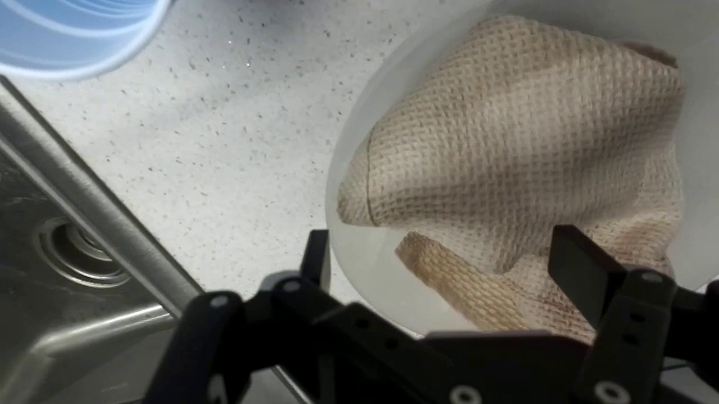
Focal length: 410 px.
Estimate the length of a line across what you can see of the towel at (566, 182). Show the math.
True size ≈ 17.3 cm
Edge pixels: (354, 152), (683, 200)
Size in the image = √((683 - 354)² + (200 - 152)²) = 332 px
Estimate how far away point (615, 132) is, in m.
0.182
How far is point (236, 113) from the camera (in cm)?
25.3
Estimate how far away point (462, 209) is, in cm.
19.1
